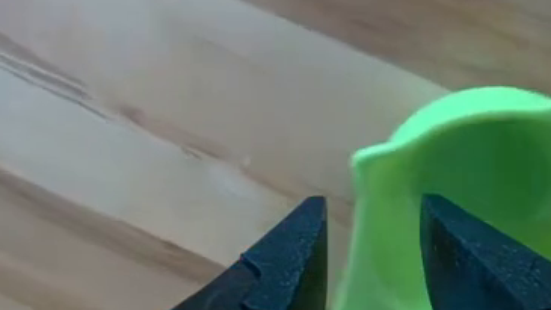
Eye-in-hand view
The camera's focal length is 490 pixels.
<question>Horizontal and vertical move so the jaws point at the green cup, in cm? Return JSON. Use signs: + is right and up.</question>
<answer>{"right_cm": 4.3, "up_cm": 0.4}</answer>
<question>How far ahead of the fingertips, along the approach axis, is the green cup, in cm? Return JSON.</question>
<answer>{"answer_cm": 2.0}</answer>
